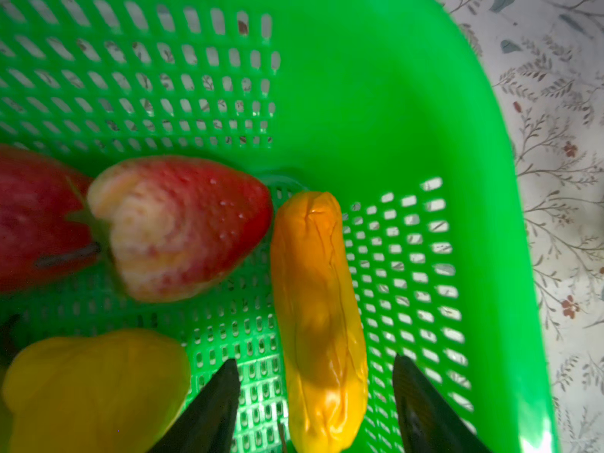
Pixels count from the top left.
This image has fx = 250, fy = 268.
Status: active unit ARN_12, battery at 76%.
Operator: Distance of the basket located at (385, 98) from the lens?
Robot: 90 mm
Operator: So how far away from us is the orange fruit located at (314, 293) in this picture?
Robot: 115 mm
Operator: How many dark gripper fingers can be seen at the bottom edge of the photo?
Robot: There are two dark gripper fingers.
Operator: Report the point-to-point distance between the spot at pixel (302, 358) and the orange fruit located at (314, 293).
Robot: 30 mm
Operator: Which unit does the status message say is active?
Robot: Unit ARN_12
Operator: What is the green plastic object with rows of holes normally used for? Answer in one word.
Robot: Storage
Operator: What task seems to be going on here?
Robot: Picking up the orange item
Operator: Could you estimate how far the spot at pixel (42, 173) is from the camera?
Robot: 106 mm
